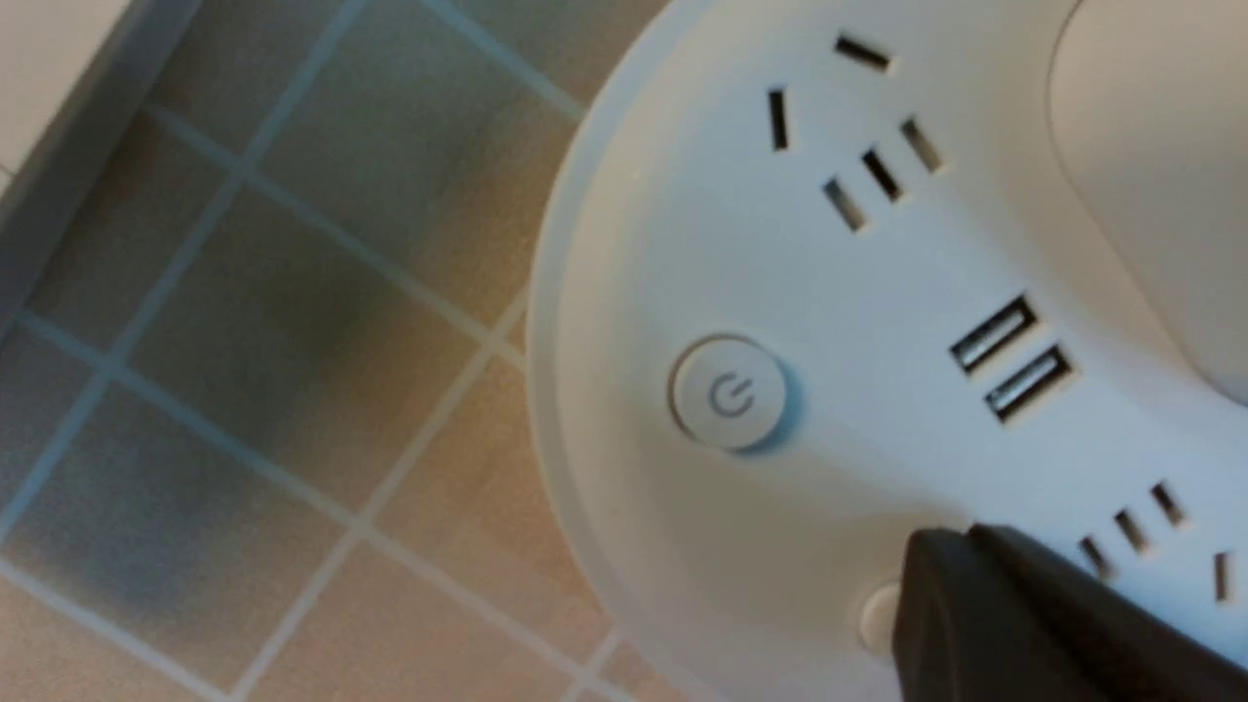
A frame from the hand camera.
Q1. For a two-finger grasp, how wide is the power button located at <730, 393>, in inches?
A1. 0.6 in.

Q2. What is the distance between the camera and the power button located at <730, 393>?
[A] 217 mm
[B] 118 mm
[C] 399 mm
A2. [B]

